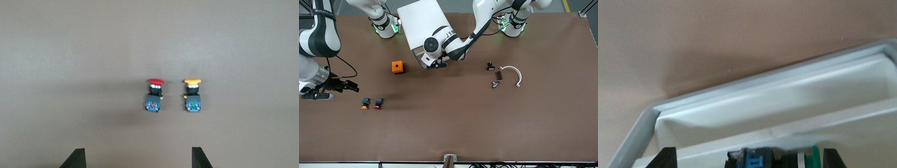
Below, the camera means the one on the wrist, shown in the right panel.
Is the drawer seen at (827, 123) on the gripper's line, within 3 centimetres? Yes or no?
No
